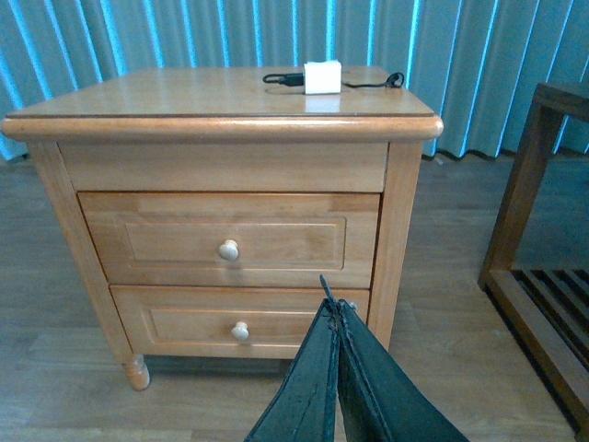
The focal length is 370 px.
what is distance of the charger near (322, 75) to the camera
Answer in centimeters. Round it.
approximately 47 centimetres
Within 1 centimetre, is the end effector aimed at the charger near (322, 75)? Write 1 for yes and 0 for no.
0
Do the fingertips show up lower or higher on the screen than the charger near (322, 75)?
lower
